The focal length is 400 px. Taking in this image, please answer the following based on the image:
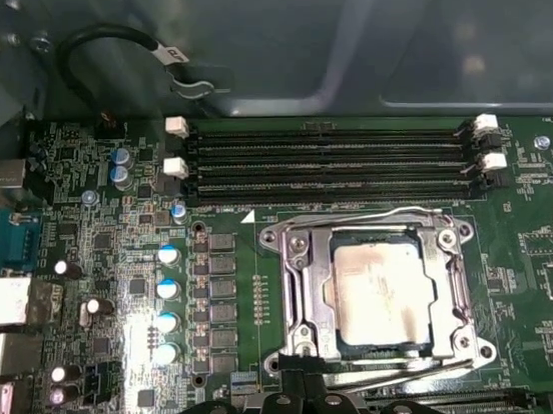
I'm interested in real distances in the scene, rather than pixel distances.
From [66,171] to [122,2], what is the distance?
88mm

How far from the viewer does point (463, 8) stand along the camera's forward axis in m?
0.146

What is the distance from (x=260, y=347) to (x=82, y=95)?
0.132 metres

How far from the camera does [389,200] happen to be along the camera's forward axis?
19.4cm

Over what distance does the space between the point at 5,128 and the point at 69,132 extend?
27 millimetres

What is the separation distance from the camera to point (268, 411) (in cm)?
10.6

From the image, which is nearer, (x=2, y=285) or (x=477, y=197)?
(x=2, y=285)

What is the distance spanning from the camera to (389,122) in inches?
8.21

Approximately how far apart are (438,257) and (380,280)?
31 mm

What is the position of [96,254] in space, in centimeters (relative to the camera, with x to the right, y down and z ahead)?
(-8.1, 2.2, 17.8)

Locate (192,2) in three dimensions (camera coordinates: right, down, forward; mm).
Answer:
(-29, -72, 142)

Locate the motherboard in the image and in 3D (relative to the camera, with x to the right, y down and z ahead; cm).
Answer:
(109, 277), at (-7.4, 3.2, 17.5)

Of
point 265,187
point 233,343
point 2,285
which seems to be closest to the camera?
point 2,285

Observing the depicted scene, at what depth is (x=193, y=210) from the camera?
18.8 cm

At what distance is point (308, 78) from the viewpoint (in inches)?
7.30

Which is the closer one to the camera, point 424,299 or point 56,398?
point 56,398

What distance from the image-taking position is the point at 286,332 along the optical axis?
0.171m

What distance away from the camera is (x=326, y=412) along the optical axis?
0.347ft
